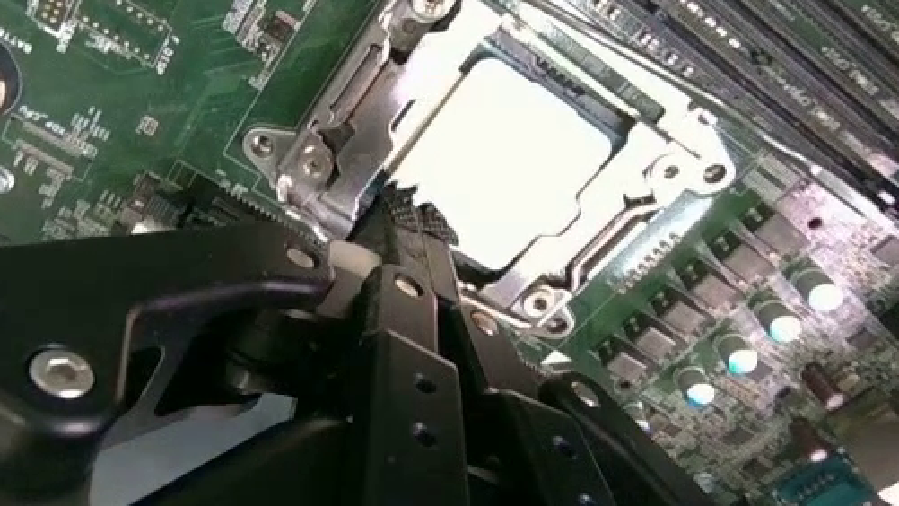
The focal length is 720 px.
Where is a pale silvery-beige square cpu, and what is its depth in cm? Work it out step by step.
Location: (508, 157)
Endpoints: (456, 228), (556, 98)
Span in the image = √((556 - 456)² + (228 - 98)²) = 164 px
True span ≈ 3.8 cm
Depth = focal length · true span / span in the image = 720 · 3.8 / 164 = 16.7 cm
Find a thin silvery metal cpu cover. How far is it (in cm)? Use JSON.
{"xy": [375, 83], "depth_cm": 15.8}
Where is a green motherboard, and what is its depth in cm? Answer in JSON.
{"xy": [140, 13], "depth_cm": 15.7}
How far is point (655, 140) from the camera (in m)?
0.161
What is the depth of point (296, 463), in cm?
7.9
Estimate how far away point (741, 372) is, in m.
0.194
